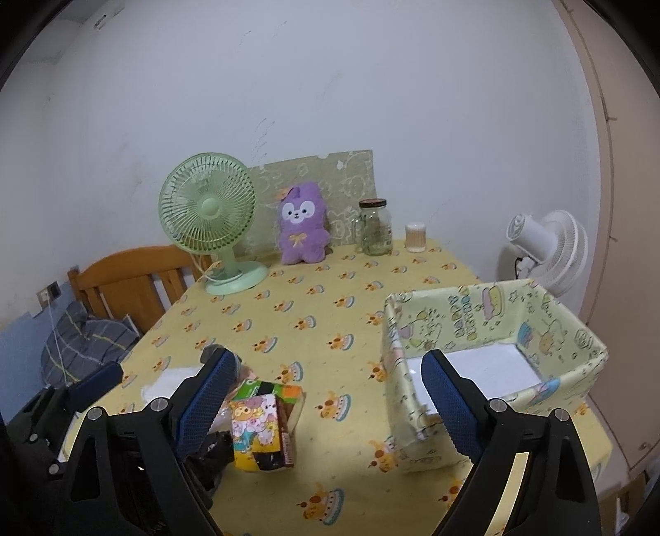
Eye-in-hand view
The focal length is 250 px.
So how far is the patterned fabric box located at [491, 330] from point [378, 419]?
Answer:
16.9 cm.
what is distance between the white fan located at [545, 248] and point [381, 220]
Answer:
49.4 cm.
Which is the more faraway one, the white fan located at [545, 248] or the patterned fabric box located at [491, 330]?
Answer:
The white fan.
the depth at point [265, 141]?
Answer:
63.0 cm.
